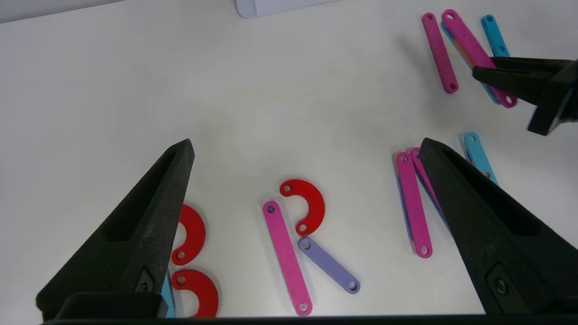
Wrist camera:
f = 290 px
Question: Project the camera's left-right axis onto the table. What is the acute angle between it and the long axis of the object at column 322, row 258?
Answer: about 41°

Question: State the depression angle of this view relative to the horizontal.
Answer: about 76°

